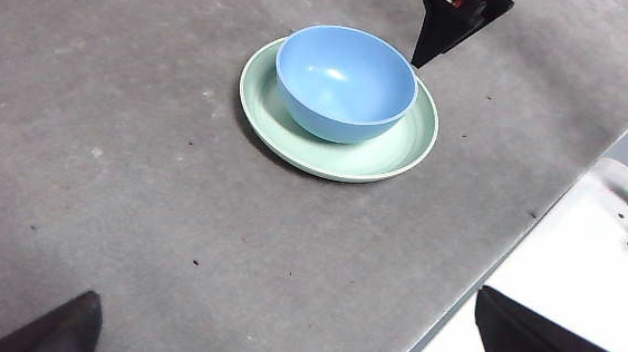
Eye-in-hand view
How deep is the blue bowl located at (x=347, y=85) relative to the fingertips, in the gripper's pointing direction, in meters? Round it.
0.43

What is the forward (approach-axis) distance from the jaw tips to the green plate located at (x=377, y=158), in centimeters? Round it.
36

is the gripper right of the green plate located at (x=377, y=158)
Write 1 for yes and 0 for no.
0

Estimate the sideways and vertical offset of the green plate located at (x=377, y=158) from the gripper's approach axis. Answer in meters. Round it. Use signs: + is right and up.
(+0.08, -0.08)

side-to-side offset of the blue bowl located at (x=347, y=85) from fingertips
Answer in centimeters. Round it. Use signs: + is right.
+6

